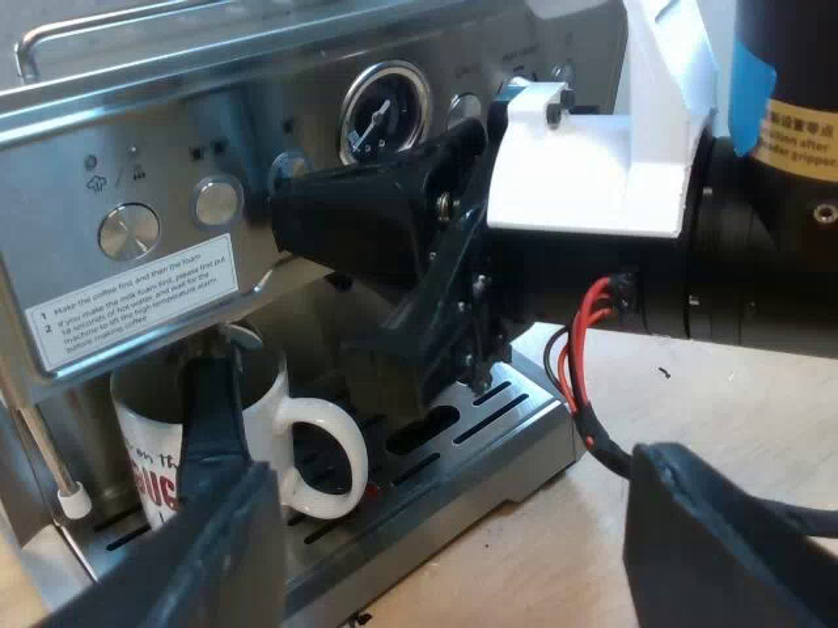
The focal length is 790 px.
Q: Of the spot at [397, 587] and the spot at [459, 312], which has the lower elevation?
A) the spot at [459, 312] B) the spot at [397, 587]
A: B
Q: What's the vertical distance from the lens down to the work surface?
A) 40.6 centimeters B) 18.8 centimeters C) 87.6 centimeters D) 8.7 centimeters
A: A
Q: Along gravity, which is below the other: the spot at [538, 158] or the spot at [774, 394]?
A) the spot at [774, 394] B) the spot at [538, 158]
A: A
